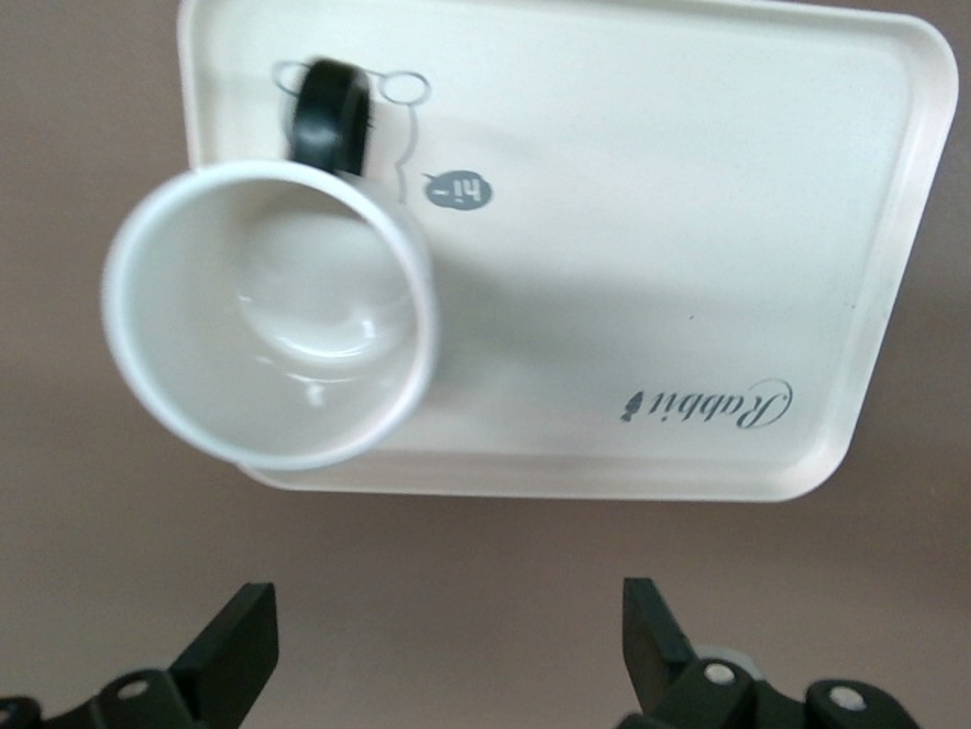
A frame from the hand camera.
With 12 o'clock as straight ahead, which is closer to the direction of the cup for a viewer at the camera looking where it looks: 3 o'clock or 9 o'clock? 9 o'clock
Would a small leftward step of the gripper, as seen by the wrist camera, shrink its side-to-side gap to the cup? yes
